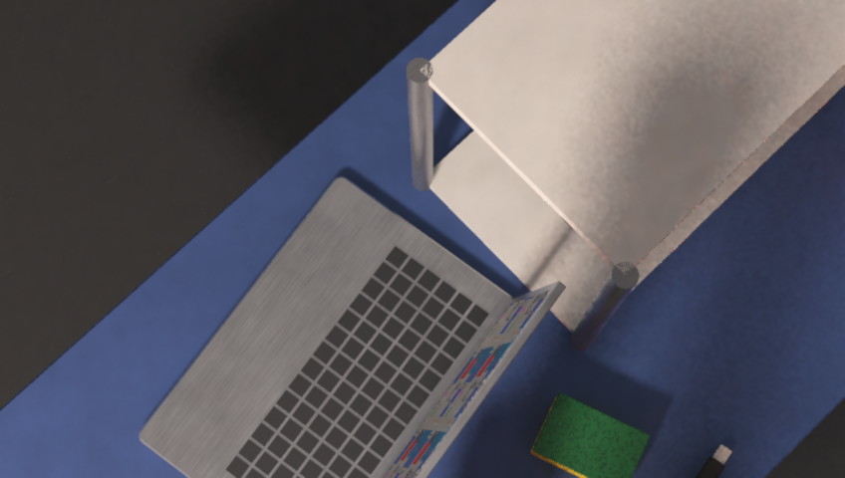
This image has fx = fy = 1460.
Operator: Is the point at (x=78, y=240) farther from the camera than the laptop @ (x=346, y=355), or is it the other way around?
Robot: point at (x=78, y=240)
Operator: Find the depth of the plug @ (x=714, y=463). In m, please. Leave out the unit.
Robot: 1.35
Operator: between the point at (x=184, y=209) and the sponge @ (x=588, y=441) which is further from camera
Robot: point at (x=184, y=209)
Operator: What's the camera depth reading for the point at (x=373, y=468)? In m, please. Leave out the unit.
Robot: 1.35
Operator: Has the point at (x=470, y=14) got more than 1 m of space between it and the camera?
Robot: yes
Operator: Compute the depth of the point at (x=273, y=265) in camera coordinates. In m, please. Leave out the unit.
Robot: 1.39
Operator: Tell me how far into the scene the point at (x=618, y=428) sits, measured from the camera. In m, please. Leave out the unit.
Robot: 1.33
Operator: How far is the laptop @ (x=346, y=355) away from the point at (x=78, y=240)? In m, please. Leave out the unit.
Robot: 0.81
